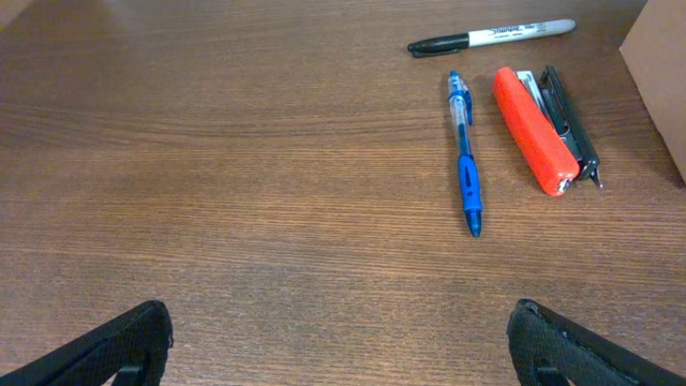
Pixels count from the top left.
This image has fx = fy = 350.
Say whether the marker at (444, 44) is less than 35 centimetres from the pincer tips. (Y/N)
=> Y
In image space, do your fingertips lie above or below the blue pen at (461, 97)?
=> below
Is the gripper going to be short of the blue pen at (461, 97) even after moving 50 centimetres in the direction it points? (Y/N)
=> N
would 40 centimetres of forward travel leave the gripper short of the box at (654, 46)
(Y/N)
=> N
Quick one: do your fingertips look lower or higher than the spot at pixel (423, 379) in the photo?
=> higher
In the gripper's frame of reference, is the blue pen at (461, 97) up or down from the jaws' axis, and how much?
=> 2.3 centimetres up
